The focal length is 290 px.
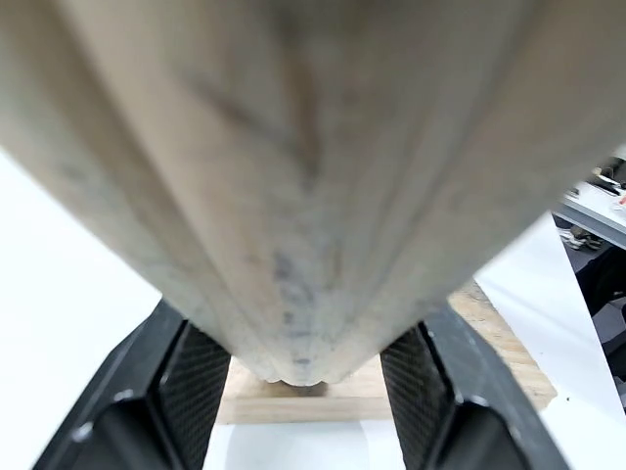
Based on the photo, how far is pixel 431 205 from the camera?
40 millimetres

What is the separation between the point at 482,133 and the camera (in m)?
0.033

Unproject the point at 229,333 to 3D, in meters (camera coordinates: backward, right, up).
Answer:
(-0.067, -0.019, -0.019)

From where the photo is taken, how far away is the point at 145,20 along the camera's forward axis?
27mm

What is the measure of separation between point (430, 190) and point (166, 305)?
0.196 ft

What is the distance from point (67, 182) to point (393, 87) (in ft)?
0.130

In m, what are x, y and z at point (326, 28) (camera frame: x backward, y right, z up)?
(-0.027, 0.001, 0.020)

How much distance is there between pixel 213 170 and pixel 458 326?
58 millimetres

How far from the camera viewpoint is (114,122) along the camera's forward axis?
32mm

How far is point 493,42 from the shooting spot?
28mm

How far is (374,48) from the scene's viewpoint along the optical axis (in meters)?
0.028

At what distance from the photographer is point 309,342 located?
0.067m

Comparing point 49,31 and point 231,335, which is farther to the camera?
point 231,335

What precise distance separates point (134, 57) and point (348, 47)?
0.021m

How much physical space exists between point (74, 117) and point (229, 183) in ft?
0.056

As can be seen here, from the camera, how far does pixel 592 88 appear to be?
0.031m

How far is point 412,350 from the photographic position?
0.212ft

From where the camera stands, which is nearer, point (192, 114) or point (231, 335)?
point (192, 114)

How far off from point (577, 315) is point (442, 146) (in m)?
0.398

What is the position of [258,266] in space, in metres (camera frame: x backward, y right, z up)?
(-0.047, -0.009, -0.003)
